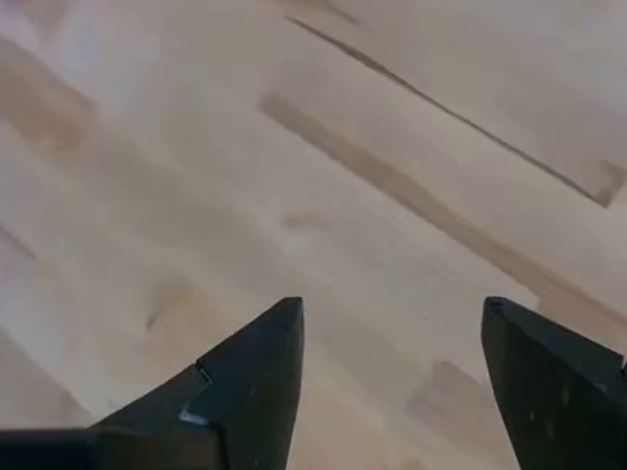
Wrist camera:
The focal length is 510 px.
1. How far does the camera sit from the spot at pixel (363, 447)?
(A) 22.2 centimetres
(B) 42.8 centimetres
A
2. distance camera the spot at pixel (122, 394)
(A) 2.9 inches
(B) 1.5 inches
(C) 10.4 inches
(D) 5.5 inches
C
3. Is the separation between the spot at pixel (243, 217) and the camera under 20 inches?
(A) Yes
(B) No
A
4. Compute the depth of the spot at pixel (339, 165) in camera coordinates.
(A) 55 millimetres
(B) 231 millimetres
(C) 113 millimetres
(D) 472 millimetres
B
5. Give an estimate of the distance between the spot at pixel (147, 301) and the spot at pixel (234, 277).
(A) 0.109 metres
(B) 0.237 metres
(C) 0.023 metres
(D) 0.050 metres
D
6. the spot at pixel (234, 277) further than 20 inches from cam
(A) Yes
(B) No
B
